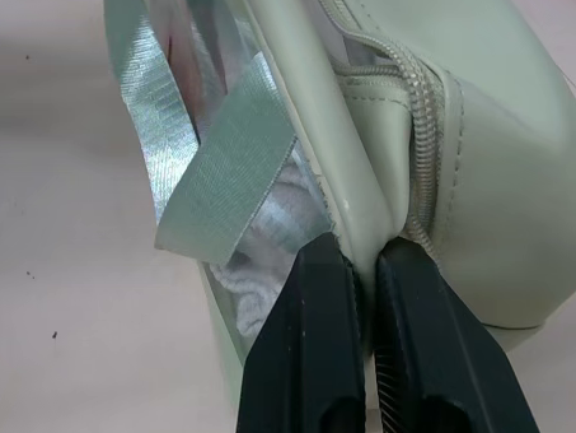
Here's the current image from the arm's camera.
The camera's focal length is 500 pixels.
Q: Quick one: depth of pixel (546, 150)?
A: around 3.9 inches
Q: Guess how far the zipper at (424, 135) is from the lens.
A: around 3.6 inches
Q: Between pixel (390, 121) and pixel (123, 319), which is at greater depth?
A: pixel (123, 319)
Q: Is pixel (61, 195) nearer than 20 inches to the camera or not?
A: yes
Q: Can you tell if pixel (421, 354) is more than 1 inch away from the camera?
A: yes
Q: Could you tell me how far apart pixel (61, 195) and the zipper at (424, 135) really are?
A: around 8.5 inches
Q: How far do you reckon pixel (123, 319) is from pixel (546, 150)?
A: around 7.3 inches
